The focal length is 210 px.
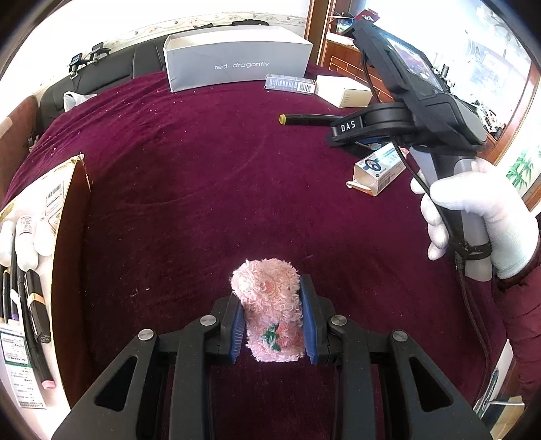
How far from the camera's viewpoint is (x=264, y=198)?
18.1cm

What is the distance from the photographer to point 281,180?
0.642 feet

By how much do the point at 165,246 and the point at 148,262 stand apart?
18 millimetres

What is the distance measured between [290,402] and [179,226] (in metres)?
0.15

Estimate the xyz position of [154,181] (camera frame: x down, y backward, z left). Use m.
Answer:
(-0.047, -0.181, 0.118)

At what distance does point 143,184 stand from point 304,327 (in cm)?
19.4

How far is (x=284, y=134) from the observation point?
0.24 m

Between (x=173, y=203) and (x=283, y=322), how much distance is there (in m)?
0.14

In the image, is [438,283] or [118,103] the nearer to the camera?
[438,283]

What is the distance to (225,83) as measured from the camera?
33.7 cm

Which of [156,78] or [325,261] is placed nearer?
[325,261]

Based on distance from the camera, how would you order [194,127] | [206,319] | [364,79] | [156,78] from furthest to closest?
[364,79] > [156,78] > [194,127] > [206,319]

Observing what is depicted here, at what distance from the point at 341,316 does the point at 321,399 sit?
7.5 centimetres

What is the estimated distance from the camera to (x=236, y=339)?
0.07m

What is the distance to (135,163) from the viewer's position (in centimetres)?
19.4

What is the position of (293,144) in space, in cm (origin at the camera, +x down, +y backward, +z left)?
(-10.0, -23.1, -2.6)

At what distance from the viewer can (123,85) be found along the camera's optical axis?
363mm

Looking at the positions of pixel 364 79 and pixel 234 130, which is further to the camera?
pixel 364 79

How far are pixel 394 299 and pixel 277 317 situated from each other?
4.19 inches

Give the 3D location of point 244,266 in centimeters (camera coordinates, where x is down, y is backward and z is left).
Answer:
(2.1, -11.2, 1.5)

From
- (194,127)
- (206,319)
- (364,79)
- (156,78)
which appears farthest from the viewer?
(364,79)

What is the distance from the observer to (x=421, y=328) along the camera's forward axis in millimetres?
125

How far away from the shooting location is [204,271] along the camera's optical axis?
14.0 centimetres
